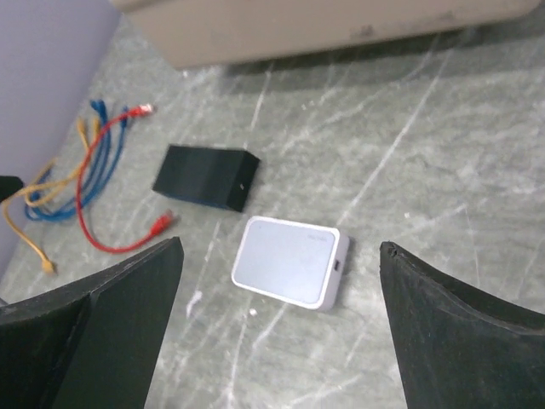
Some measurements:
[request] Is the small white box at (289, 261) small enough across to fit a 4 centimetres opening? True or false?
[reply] False.
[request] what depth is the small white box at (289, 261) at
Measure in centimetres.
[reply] Roughly 32.9 centimetres.
